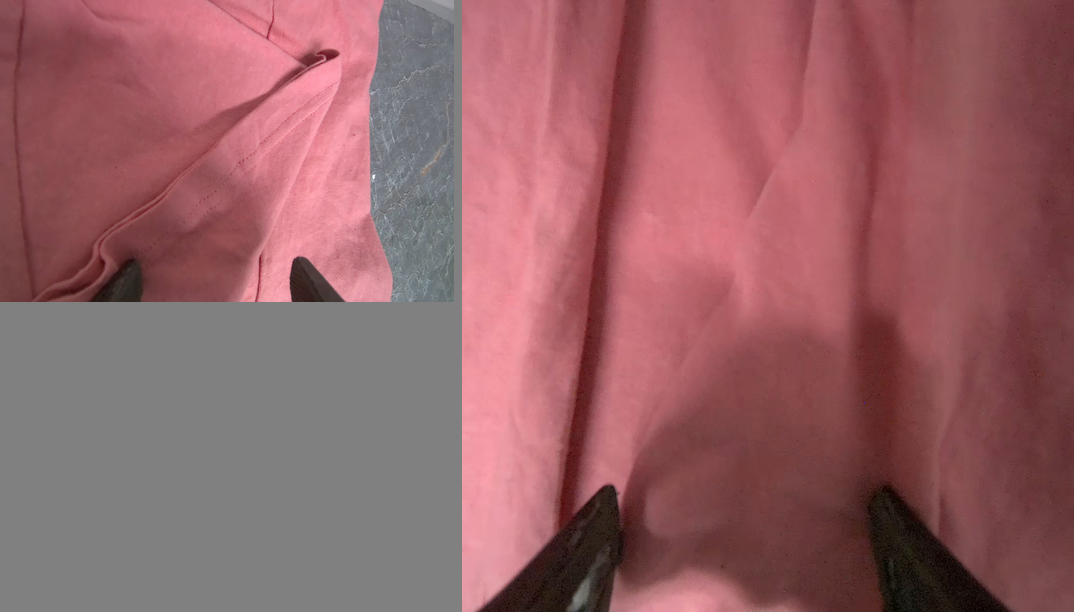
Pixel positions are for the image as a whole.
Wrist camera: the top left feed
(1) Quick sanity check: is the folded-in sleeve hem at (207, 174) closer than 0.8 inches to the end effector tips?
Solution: No.
